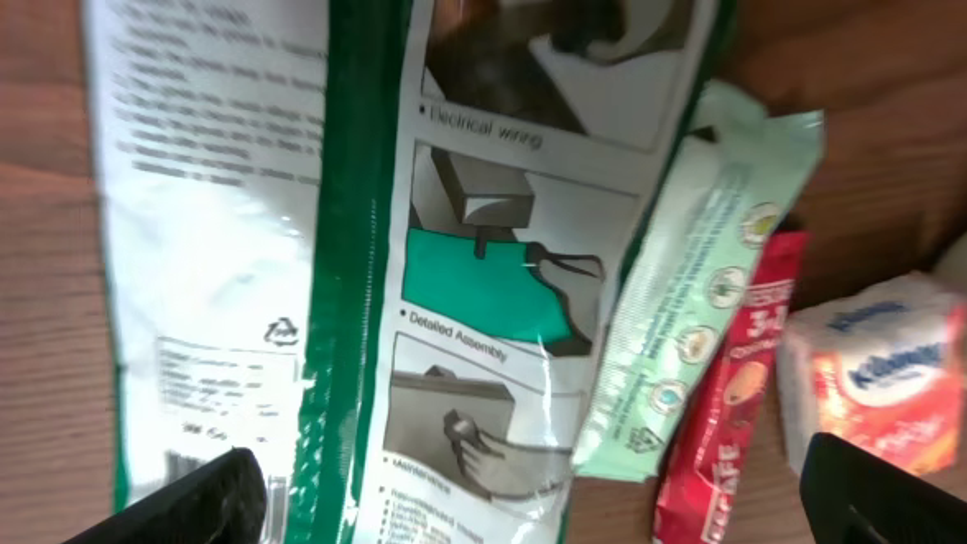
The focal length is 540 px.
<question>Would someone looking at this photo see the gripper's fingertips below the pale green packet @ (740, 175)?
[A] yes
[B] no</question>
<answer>[A] yes</answer>
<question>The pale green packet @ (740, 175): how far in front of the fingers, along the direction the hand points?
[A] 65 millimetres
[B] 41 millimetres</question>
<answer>[A] 65 millimetres</answer>
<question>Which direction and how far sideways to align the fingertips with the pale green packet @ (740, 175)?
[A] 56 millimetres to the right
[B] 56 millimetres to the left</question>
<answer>[A] 56 millimetres to the right</answer>
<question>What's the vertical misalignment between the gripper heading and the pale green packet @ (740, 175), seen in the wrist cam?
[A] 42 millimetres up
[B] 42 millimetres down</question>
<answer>[A] 42 millimetres up</answer>
